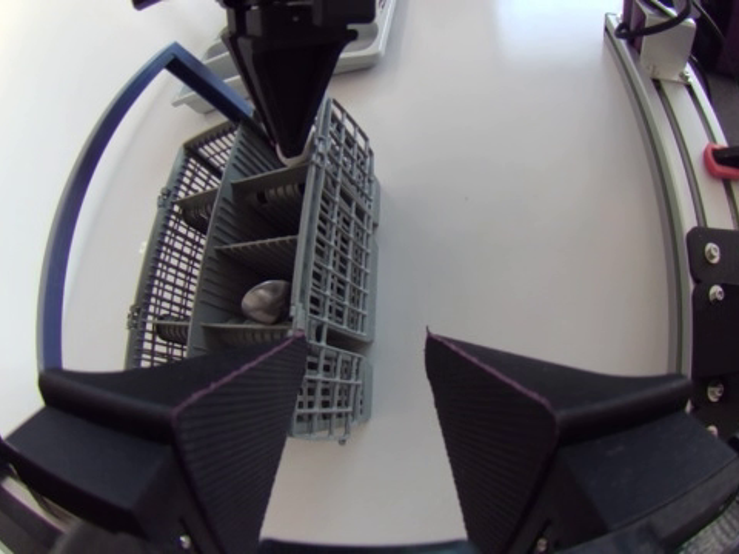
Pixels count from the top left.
Query: Compare the depth of pixel <284, 46> and pixel <222, 200>; which is closer to the camera?
Result: pixel <284, 46>
Query: Looking at this photo, is pixel <105, 288> or pixel <244, 437> farther from where the picture was taken?
Result: pixel <105, 288>
Query: What's the distance to pixel <304, 76> from the camera position? (Unit: mm) Roughly is fine. Digits only.
Result: 143
Query: Can you estimate how far pixel <105, 288> is from pixel <222, 200>? (Unit: mm) Roughly is fine. Digits only.
Result: 418
Query: what is distance of pixel <307, 151> to the camera
(Unit: mm) Roughly is fine. Digits only.
Result: 196
Query: At what distance from the camera does pixel <468, 240> appear? (Unit: mm) Roughly is fine. Digits only.
Result: 267
Query: I'm wondering how far pixel <284, 46> is from pixel <304, 76>. (Unit: mm) Roughly is fine. Digits only.
Result: 20
Query: Measure the straight-line distance from pixel <468, 240> to pixel <307, 151>. (Unit: mm) Roughly is fine. Digits only.
Result: 144
